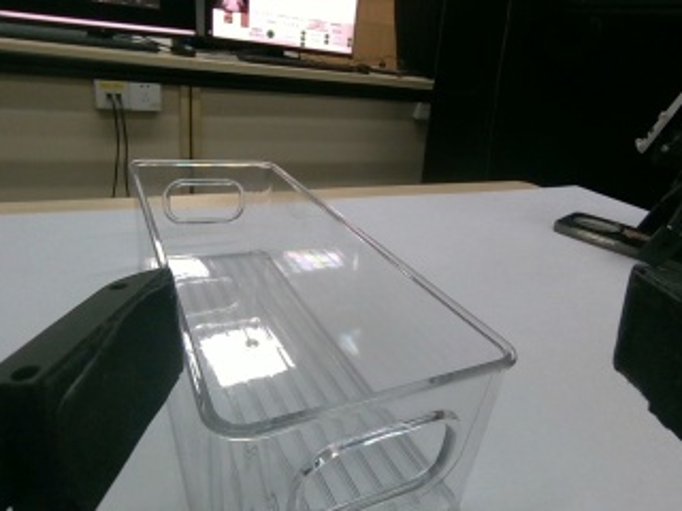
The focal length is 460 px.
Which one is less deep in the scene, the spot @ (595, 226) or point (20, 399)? Point (20, 399)
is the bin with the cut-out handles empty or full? empty
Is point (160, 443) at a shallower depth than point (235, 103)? Yes
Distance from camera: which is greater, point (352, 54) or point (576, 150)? Point (352, 54)
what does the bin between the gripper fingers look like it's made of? it looks like it's made of clear plastic.
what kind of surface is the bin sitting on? a white tabletop
